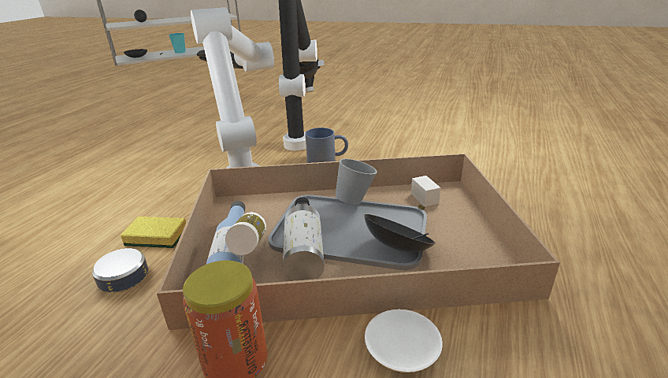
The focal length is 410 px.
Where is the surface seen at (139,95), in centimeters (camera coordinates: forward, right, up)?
(174.2, -82.9, 39.7)

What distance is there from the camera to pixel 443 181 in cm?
99.6

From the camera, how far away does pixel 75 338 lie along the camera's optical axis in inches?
24.32

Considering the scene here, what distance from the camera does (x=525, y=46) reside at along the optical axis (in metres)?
2.378

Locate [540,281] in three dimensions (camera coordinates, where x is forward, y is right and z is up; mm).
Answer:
(637, 322, -144)

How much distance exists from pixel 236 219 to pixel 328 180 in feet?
0.874

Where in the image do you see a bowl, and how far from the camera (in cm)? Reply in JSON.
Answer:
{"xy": [403, 340], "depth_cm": 59.1}

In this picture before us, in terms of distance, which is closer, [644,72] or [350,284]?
[350,284]

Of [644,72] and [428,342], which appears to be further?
[644,72]

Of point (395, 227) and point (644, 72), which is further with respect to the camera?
point (644, 72)

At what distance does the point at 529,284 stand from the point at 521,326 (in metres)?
0.067

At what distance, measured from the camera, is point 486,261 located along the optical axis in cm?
73.8

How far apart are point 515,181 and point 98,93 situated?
172.0 cm

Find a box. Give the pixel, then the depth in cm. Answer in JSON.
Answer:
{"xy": [425, 190], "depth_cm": 88.1}

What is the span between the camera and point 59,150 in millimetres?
1253

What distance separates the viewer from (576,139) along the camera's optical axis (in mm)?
1202

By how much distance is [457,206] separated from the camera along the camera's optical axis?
0.899 meters

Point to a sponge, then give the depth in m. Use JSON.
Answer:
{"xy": [154, 232], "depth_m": 0.806}

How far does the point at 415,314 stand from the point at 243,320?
258 mm

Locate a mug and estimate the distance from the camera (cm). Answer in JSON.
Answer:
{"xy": [322, 146], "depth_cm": 105.9}

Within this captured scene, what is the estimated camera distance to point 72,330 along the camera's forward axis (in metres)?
0.631
